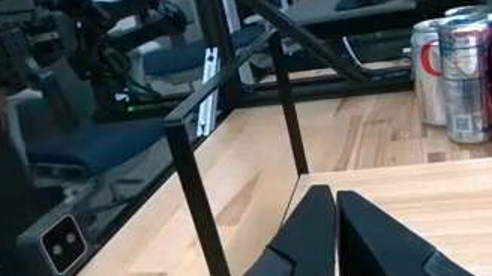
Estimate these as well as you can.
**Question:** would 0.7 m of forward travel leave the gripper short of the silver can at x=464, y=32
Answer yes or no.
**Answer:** No

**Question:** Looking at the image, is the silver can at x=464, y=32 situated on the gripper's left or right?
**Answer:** For the silver can at x=464, y=32, it's right.

